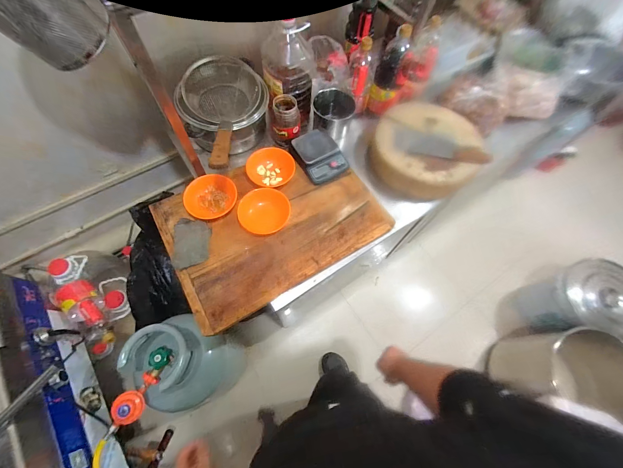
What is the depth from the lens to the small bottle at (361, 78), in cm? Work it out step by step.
Edges: (368, 35), (356, 112)
True size across the view ~ 27.4 cm
Apparent size = sqrt((368 - 356)**2 + (112 - 35)**2) = 78 px
Focal length ~ 270 px
Distance from the camera = focal length * true size / apparent size = 270 * 27.4 / 78 = 94.8 cm
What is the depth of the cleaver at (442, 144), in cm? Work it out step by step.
Edges: (394, 136), (491, 160)
True size across the view ~ 35.2 cm
Apparent size = sqrt((491 - 394)**2 + (160 - 136)**2) = 100 px
Distance from the camera = focal length * true size / apparent size = 270 * 35.2 / 100 = 95.0 cm
